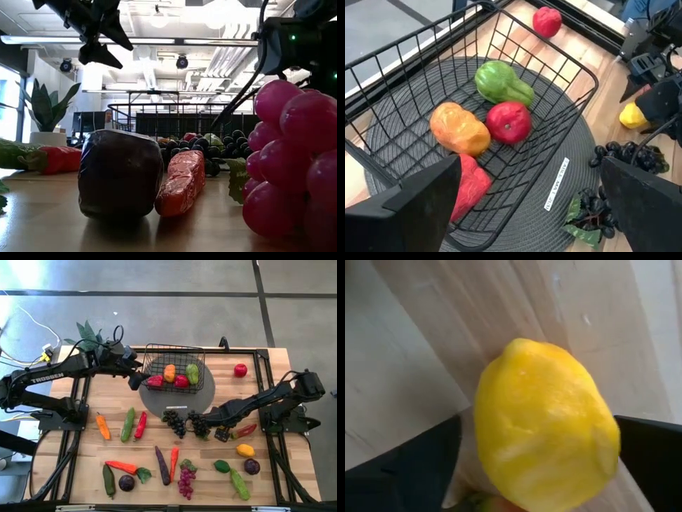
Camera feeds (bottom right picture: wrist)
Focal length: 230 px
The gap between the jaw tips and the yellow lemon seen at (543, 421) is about 3.6cm.
